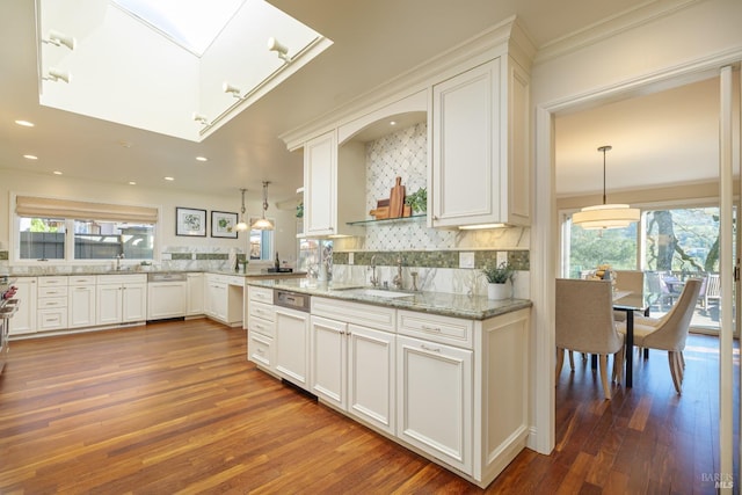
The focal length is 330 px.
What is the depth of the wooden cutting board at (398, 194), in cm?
274.0
